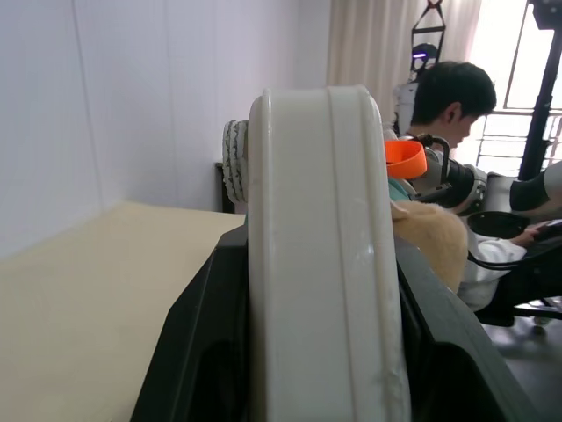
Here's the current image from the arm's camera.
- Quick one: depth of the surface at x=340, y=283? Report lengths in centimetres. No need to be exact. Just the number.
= 6
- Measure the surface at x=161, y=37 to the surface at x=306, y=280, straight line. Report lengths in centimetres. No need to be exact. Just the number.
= 96
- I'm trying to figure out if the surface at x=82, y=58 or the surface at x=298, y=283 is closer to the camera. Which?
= surface at x=298, y=283
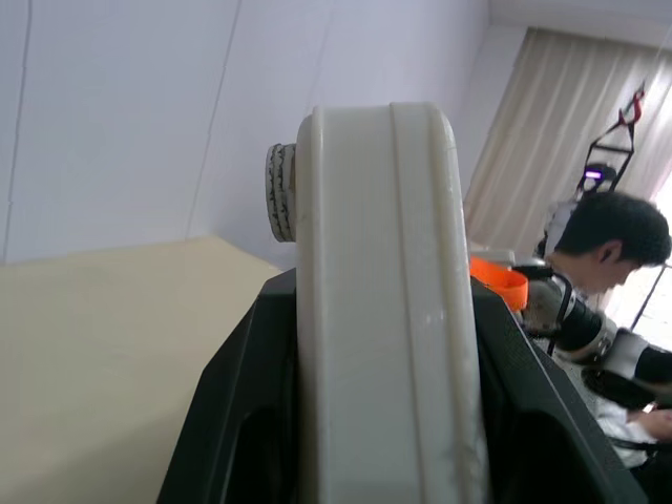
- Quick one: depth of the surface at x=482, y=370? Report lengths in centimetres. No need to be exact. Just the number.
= 6
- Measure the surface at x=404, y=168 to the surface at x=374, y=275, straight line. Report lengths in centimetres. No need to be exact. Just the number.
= 2
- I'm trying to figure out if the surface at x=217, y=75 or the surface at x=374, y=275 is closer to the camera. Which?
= surface at x=374, y=275
